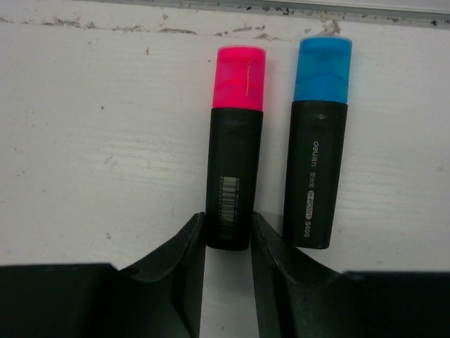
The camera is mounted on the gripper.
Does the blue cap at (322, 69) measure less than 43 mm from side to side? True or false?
true
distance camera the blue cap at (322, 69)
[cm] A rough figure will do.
13 cm
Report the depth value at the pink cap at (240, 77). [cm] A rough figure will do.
14 cm
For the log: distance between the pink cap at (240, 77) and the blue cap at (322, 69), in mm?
40 mm
